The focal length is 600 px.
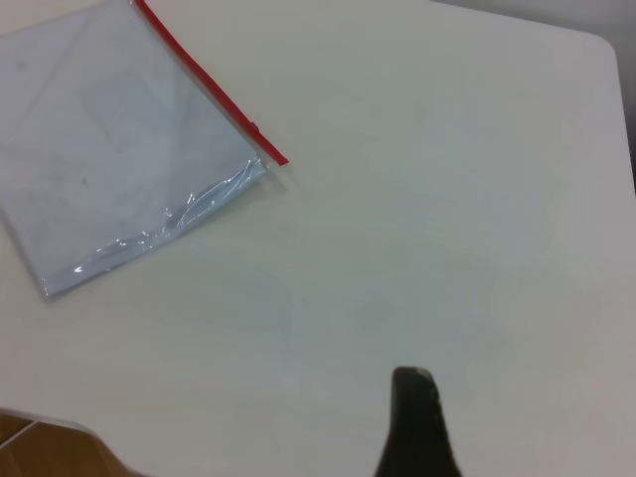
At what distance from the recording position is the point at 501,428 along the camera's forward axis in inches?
18.49

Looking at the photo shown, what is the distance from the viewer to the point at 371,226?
0.554 m

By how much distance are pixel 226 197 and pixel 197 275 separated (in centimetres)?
8.3

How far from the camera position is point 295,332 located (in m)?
0.497

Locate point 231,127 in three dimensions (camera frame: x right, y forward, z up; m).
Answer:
(-0.081, 0.599, 0.115)

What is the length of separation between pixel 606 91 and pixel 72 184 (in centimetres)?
56.1

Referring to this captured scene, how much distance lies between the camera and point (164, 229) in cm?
53.5

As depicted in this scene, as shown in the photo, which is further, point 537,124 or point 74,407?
point 537,124

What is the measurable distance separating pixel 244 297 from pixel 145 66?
0.935ft

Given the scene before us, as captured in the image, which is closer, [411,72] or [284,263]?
[284,263]

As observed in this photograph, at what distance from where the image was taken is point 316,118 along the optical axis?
2.014ft

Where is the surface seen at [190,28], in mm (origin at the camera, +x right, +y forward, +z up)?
(-134, 666, 236)

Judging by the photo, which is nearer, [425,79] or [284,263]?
[284,263]

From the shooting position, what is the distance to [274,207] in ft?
1.826

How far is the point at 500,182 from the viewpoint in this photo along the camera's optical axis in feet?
1.937

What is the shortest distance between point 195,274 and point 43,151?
19.5cm

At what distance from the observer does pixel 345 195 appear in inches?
22.41

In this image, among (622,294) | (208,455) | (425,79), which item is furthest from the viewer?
(425,79)

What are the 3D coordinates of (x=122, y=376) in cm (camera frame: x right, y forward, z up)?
(-14.6, 46.8, -10.2)

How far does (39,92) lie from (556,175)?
0.517m

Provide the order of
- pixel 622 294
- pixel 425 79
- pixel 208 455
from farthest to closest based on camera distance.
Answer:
pixel 425 79
pixel 622 294
pixel 208 455

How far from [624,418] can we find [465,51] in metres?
0.413

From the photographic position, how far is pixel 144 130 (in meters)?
0.588
